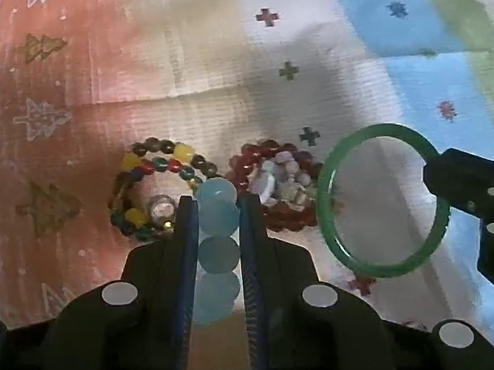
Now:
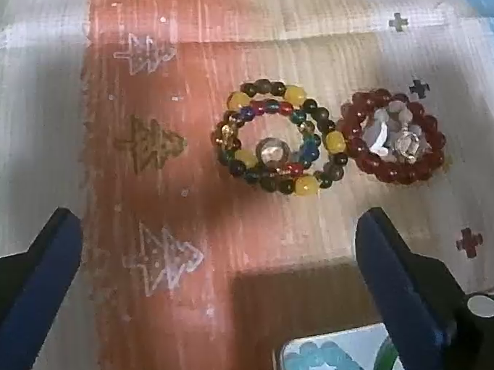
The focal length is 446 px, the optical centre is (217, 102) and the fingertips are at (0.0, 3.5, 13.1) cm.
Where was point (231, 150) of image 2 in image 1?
[121, 210]
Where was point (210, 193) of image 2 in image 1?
[105, 253]
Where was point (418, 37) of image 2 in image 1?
[309, 84]
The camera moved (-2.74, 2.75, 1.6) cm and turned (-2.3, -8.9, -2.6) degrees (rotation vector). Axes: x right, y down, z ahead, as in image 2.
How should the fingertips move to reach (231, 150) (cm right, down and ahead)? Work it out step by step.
Same point in image 1: (121, 210)
Lens distortion: too large to triangulate
Estimated depth ≈ 26.6 cm
Right of the camera = (x - centre x) · depth / focal length = (231 - 217) · 26.6 / 446 = 0.8 cm
Down from the camera = (y - centre y) · depth / focal length = (150 - 102) · 26.6 / 446 = 2.9 cm
Offset = (right, down, depth) - fingertips = (0.8, 2.9, 26.6) - (0.0, 3.5, 13.1) = (0.8, -0.6, 13.5) cm
Between the fingers? no
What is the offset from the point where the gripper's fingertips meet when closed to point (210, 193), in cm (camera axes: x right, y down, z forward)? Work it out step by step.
Same point in image 1: (105, 253)
Lens distortion: too large to triangulate
Estimated depth ≈ 25.1 cm
Right of the camera = (x - centre x) · depth / focal length = (210 - 217) · 25.1 / 446 = -0.4 cm
Down from the camera = (y - centre y) · depth / focal length = (193 - 102) · 25.1 / 446 = 5.1 cm
Offset = (right, down, depth) - fingertips = (-0.4, 5.1, 25.1) - (0.0, 3.5, 13.1) = (-0.4, 1.6, 12.0) cm
Between the fingers? no
